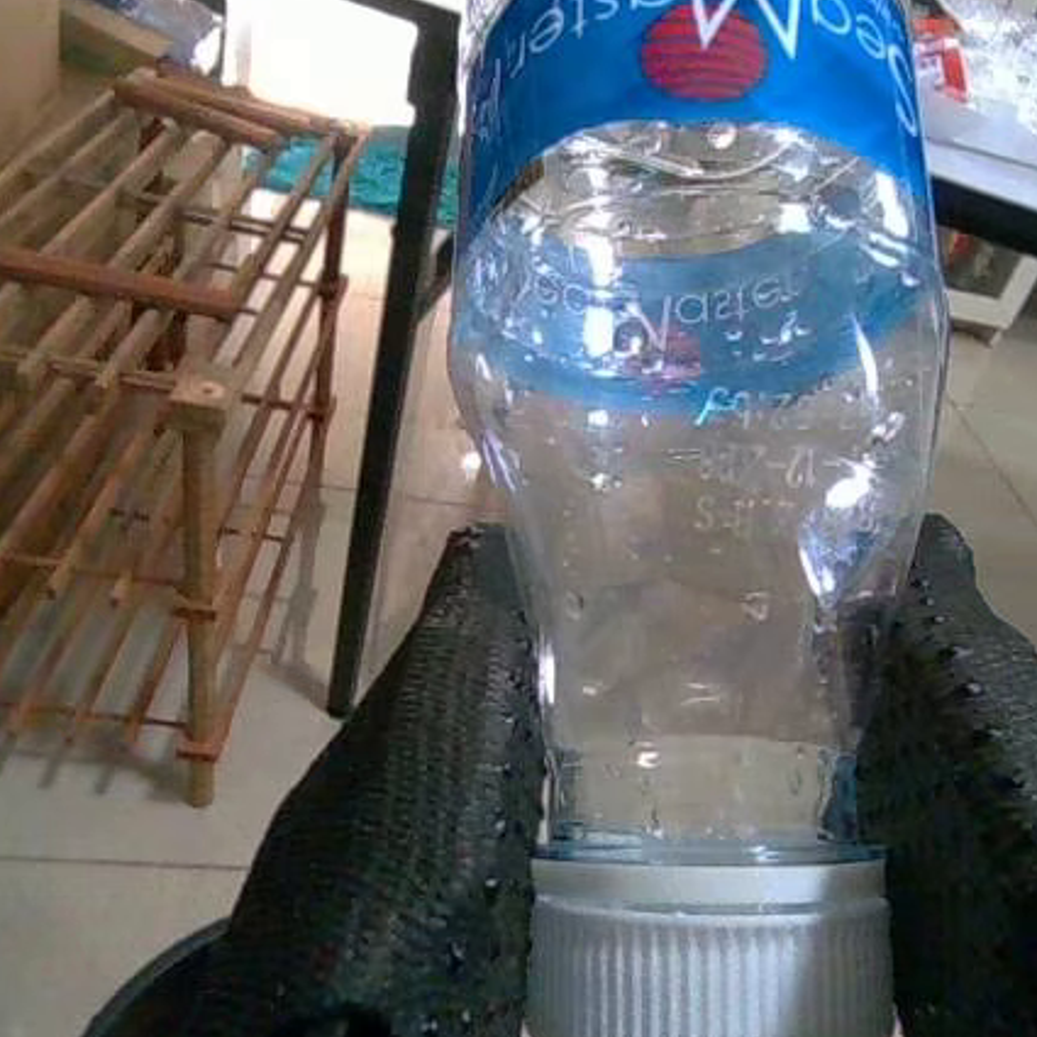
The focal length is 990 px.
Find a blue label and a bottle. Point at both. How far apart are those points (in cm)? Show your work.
Blue label: at (667, 20), depth: about 8.6 cm
Bottle: at (701, 335), depth: about 8.4 cm
Difference across the image: about 2.8 cm
Depth difference = 8.6 - 8.4 = 0.2 cm
Straight-line distance = sqrt(difference across the image^2 + depth difference^2) = sqrt(2.8^2 + 0.2^2) = 2.8 cm
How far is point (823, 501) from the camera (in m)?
0.081
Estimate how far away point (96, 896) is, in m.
0.797
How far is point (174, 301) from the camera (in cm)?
68.3
